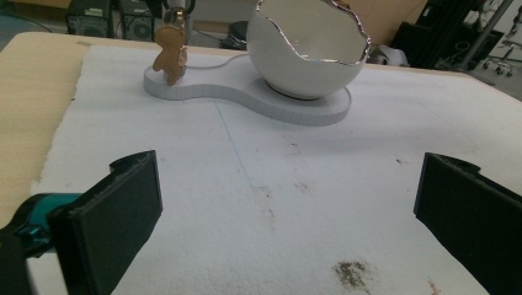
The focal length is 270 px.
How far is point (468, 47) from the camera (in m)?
3.241
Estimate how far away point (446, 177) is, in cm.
7.7
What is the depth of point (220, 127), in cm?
25.4
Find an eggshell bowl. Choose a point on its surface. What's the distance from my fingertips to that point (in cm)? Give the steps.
Where the fingertips would meet: pixel (285, 162), depth ≈ 11.2 cm
Eggshell bowl: pixel (307, 37), depth ≈ 34.3 cm
Forward = object depth - fingertip depth = 34.3 - 11.2 = 23.1 cm
Right of the fingertips ≈ 5.0 cm
Down from the fingertips ≈ -14.7 cm
Total distance = sqrt(forward^2 + right^2 + down^2) = sqrt(23.1^2 + 5.0^2 + (-14.7)^2) = 27.8 cm
